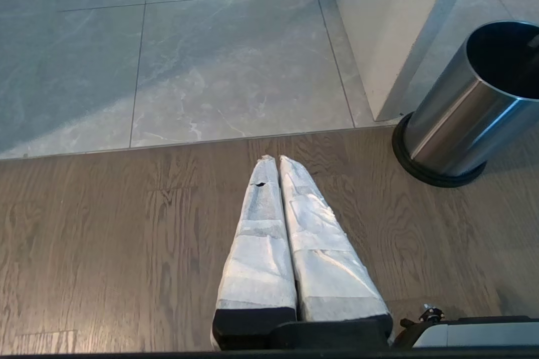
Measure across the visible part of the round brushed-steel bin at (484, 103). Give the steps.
True size ≈ 19.2 cm
Edge pixels: (449, 63), (514, 137)
Apparent size = √((514 − 449)² + (137 − 63)²) = 98 px
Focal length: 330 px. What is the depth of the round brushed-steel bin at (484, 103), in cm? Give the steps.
Depth = focal length × true size ÷ apparent size = 330 × 19.2 ÷ 98 = 64.7 cm
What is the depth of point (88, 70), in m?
1.006
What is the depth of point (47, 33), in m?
1.092
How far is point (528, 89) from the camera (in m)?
0.649
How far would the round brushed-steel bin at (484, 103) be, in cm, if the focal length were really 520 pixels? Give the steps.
Depth = focal length × true size ÷ apparent size = 520 × 19.2 ÷ 98 = 101.9 cm
